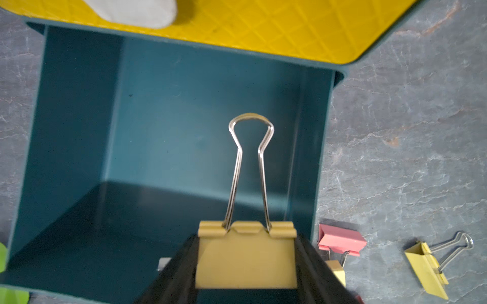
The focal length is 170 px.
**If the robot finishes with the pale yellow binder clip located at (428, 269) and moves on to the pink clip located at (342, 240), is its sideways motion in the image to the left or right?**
Left.

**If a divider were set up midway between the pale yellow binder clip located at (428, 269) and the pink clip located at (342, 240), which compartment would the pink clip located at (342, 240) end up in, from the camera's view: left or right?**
Left.

